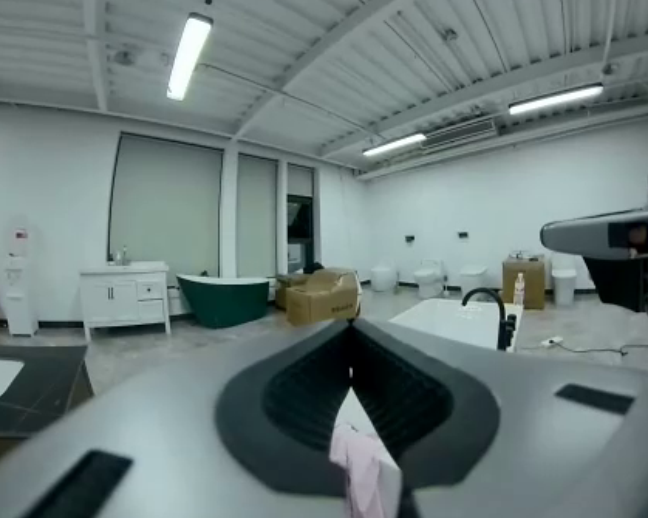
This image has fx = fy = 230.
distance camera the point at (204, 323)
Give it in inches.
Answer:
110.8 inches
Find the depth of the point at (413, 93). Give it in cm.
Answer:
224.3 centimeters
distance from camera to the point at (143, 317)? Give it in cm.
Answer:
233.5 centimeters
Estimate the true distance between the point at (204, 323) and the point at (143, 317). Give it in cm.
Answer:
72.8 centimeters
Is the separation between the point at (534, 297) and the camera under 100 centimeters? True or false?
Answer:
false
